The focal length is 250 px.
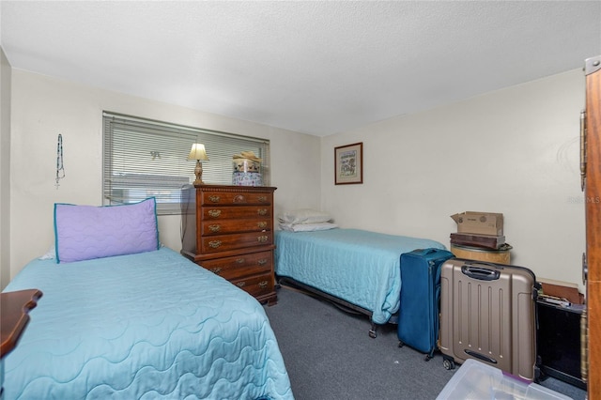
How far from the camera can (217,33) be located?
1598 mm

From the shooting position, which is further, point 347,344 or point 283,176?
point 283,176

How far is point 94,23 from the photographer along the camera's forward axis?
150 cm

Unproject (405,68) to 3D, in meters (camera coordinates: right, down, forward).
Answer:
(0.84, -1.06, 2.02)

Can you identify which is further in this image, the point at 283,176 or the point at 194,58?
the point at 283,176

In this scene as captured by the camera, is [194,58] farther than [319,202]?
No

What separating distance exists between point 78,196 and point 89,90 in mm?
976

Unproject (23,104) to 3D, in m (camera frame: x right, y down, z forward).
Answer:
(-2.23, -0.77, 2.02)

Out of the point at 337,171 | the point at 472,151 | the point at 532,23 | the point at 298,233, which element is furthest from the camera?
the point at 337,171

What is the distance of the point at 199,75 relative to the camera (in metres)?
2.14

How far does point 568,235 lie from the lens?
2033 millimetres

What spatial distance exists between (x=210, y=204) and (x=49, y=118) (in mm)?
1485

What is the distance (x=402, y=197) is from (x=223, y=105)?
2.40 m

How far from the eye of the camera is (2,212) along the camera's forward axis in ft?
6.03

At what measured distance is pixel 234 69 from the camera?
2051 mm

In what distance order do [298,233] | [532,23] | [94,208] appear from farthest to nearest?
[298,233] → [94,208] → [532,23]

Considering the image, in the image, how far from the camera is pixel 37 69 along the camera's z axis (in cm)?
203

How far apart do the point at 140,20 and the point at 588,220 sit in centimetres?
221

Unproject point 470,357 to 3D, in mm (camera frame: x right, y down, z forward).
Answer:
(1143, 1055, 1686)

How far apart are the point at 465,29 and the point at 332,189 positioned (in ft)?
8.83

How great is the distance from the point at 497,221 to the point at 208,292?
2342 millimetres

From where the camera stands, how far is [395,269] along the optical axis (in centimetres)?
206

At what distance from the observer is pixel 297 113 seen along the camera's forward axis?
10.2 feet
